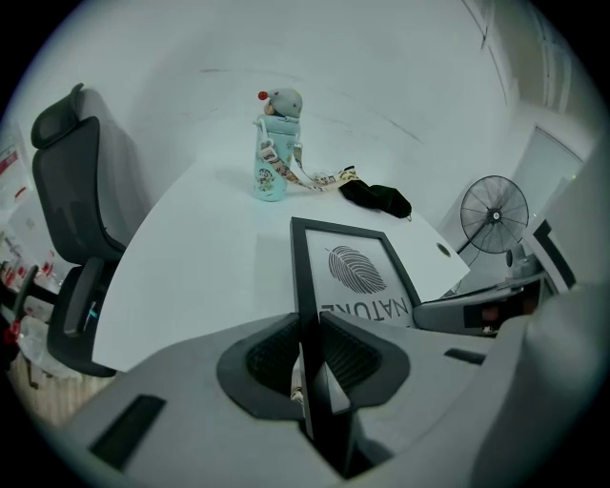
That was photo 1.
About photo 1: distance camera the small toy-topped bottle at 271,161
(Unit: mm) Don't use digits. two hundred forty-seven millimetres
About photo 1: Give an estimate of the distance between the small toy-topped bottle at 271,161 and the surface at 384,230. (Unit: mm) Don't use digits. three hundred twenty-six millimetres
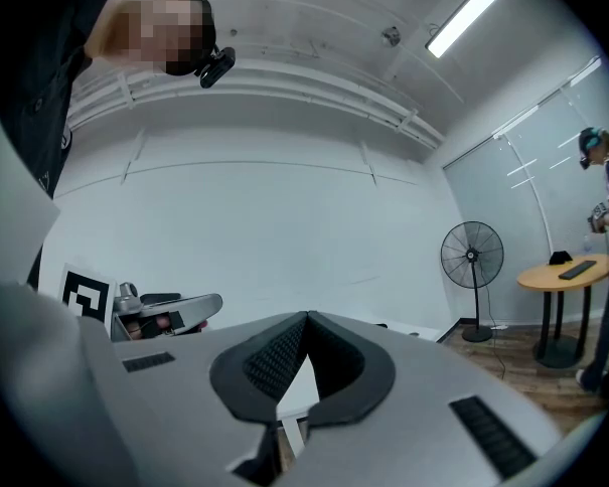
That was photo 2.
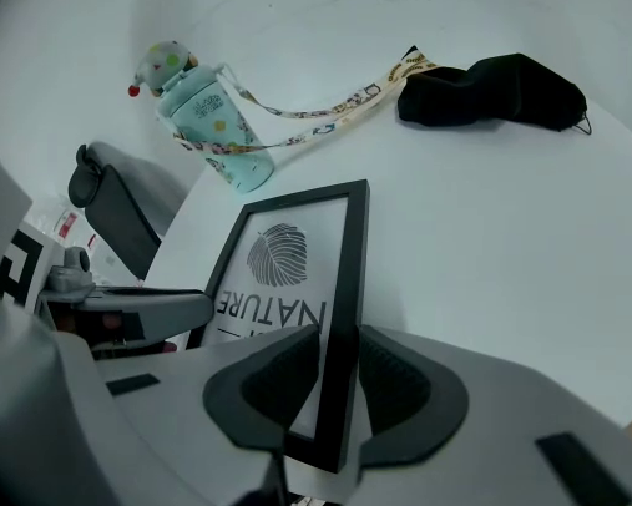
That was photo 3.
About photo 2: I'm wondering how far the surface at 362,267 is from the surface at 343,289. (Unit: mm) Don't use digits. two hundred fifty-eight millimetres
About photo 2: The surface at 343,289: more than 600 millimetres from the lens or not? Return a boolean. true
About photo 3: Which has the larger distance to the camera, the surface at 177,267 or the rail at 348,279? the surface at 177,267
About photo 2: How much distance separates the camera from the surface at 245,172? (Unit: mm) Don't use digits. one thousand one hundred twenty-seven millimetres
